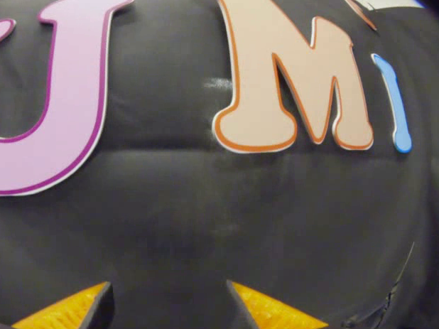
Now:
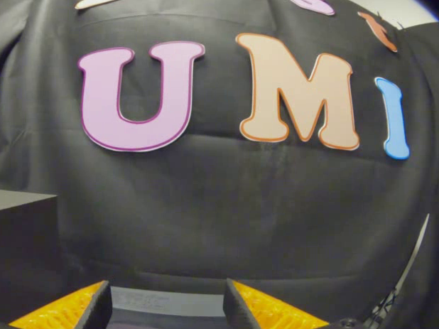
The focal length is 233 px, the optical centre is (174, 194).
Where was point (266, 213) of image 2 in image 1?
[262, 268]
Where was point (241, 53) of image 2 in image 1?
[202, 2]
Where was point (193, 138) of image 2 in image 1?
[118, 158]
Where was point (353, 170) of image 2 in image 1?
[368, 176]
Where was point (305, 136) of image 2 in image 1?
[318, 136]
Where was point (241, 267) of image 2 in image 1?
out of view
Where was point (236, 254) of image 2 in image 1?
[219, 326]
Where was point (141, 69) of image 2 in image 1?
[22, 45]
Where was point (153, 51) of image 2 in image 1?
[44, 13]
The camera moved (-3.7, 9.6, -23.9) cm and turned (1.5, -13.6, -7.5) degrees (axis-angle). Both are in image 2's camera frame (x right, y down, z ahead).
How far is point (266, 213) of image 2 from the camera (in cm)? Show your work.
Match in image 1: (262, 268)
Lens distortion: too large to triangulate
Depth by eye ≈ 49.4 cm
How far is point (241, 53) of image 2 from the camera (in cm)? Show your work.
Match in image 1: (202, 2)
Lens distortion: too large to triangulate
Depth by eye ≈ 42.8 cm
